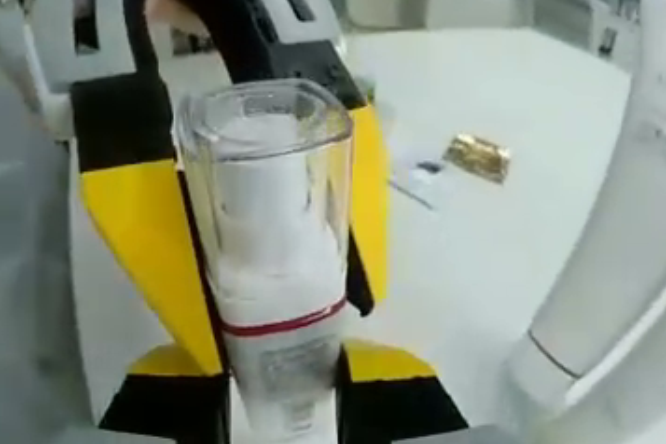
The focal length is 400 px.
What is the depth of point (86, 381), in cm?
16.4
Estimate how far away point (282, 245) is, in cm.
7.1
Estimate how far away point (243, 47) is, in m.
0.110
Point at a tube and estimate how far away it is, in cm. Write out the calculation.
Pixel: (282, 305)
Opposite edges: (207, 273), (346, 244)
Size in pixels = √((346 − 207)² + (273 − 244)²) = 142 px
Physical size ≈ 2.8 cm
Distance from the camera = focal length × physical size / size in pixels = 400 × 2.8 / 142 = 7.9 cm
